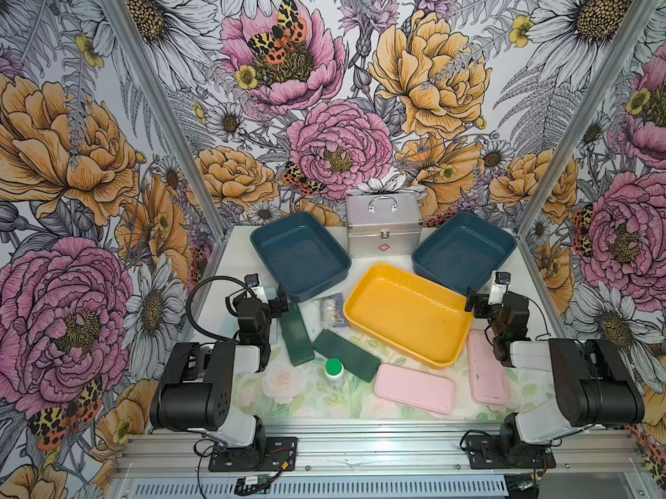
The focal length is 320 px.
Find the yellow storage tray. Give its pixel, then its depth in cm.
(383, 301), 102.7 cm
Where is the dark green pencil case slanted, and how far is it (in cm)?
(361, 364), 88.2 cm
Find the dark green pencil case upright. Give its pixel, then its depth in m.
(299, 349), 0.914 m
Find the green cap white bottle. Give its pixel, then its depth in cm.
(334, 368), 79.2 cm
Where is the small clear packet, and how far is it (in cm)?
(333, 314), 96.5 cm
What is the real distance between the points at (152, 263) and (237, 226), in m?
0.427
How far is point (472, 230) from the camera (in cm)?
122.3
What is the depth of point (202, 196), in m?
1.106
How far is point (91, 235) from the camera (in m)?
0.666
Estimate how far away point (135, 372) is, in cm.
80.1
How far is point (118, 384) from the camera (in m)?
0.743
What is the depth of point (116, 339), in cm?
73.8
